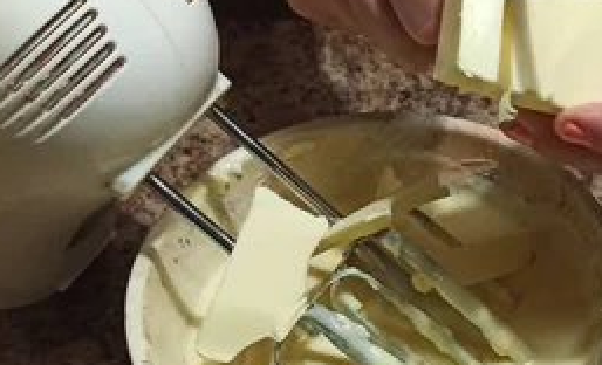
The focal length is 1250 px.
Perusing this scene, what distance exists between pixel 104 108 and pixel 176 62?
4 cm

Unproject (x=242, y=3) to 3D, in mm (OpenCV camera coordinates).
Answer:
(-51, -159, 1125)

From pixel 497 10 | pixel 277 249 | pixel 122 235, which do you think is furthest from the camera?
pixel 122 235

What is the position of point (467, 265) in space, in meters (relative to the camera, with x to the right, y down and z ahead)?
(0.08, 0.04, 0.63)

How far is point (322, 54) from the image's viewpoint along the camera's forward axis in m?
0.82

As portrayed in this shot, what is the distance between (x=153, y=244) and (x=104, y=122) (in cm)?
10

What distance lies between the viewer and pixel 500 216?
635 millimetres

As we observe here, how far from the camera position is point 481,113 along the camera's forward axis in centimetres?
77

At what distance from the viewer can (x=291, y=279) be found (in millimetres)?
591

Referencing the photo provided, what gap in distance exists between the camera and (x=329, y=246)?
619 mm

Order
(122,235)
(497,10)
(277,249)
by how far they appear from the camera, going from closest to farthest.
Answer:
(497,10)
(277,249)
(122,235)

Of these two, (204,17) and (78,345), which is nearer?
(204,17)

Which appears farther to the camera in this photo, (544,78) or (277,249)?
(277,249)

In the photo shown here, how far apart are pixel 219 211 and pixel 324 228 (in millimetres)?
82

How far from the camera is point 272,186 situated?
0.68 m

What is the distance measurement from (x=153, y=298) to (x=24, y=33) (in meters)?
0.15

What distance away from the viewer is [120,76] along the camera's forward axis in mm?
541

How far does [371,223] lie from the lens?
23.9 inches

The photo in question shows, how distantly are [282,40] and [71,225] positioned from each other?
0.25 metres

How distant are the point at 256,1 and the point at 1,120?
1.97 feet

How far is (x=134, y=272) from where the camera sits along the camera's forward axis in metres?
0.61

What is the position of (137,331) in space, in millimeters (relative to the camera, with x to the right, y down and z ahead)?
(-75, 69, 590)

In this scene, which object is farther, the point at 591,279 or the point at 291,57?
the point at 291,57
